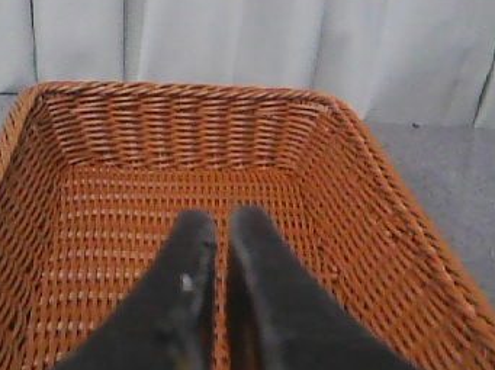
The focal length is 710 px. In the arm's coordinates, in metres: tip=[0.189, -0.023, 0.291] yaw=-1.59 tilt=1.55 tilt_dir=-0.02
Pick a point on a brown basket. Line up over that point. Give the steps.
Brown basket: pixel (92, 169)
Going straight down, the gripper lands: below the picture
Error right in the picture: about -0.066 m
Error up in the picture: about 0.367 m
Picture right, in the arm's axes = (cos(yaw), sin(yaw)) = (cos(-1.59), sin(-1.59)) = (-0.019, -1.000)
Picture up, in the arm's axes = (-sin(yaw), cos(yaw)) = (1.000, -0.019)
Move = error right * picture right + error up * picture up = -0.066 * (-0.019, -1.000) + 0.367 * (1.000, -0.019) = (0.368, 0.059) m
Target = tip + move = (0.189, -0.023) + (0.368, 0.059) = (0.557, 0.036) m
Distance to move = sqrt(0.368^2 + 0.059^2) = 0.373 m
Already lined up (within 0.02 m)? 0.373 >= 0.02, so no
